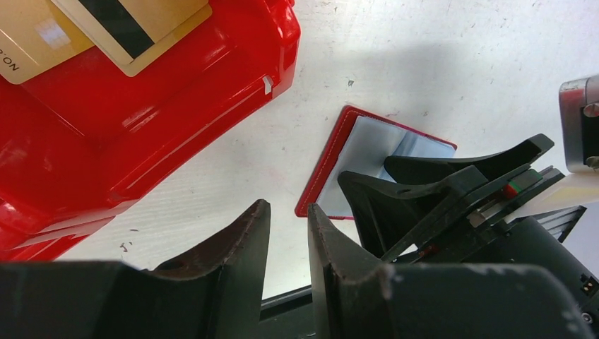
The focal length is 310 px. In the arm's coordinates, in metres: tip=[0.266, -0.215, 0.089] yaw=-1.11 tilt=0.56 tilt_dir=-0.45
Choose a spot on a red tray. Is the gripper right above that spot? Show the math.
Red tray: pixel (102, 130)
Spot straight below the gripper: (239, 141)
Offset right in the image ~ -0.076 m
Offset up in the image ~ 0.027 m
Image right, in the arm's axes = (cos(yaw), sin(yaw)) = (cos(-1.11), sin(-1.11)) = (0.445, -0.896)
Image up, in the arm's axes = (-sin(yaw), cos(yaw)) = (0.896, 0.445)
Move = offset right * image right + offset up * image up = -0.076 * (0.445, -0.896) + 0.027 * (0.896, 0.445) = (-0.010, 0.080) m
Target = tip + move = (0.266, -0.215) + (-0.010, 0.080) = (0.256, -0.135) m
Length of the move = sqrt((-0.010)**2 + 0.080**2) = 0.081 m
Lined up (within 0.02 m)? 0.081 >= 0.02, so no
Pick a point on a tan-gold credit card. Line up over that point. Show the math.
Tan-gold credit card: pixel (42, 39)
Spot straight below the gripper: (239, 141)
Offset right in the image ~ -0.084 m
Offset up in the image ~ 0.074 m
Image right, in the arm's axes = (cos(yaw), sin(yaw)) = (cos(-1.11), sin(-1.11)) = (0.445, -0.896)
Image up, in the arm's axes = (-sin(yaw), cos(yaw)) = (0.896, 0.445)
Move = offset right * image right + offset up * image up = -0.084 * (0.445, -0.896) + 0.074 * (0.896, 0.445) = (0.029, 0.108) m
Target = tip + move = (0.266, -0.215) + (0.029, 0.108) = (0.295, -0.107) m
Length of the move = sqrt(0.029**2 + 0.108**2) = 0.112 m
Lined up before moving (within 0.02 m)? 0.112 >= 0.02, so no
